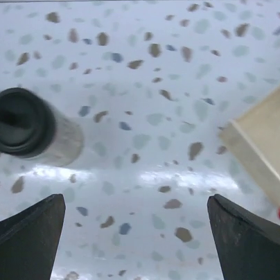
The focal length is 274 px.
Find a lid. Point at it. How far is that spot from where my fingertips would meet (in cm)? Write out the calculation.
Where the fingertips would meet: at (134, 199), depth ≈ 14.9 cm
Lid: at (16, 121), depth ≈ 23.6 cm
Forward = object depth − fingertip depth = 23.6 − 14.9 = 8.7 cm
Right of the fingertips ≈ -10.3 cm
Down from the fingertips ≈ -5.7 cm
Distance = √(forward² + right² + down²) = √(8.7² + (-10.3)² + (-5.7)²) = 14.6 cm
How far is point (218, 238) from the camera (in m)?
0.133
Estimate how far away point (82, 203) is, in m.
0.341
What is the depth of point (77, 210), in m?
0.341
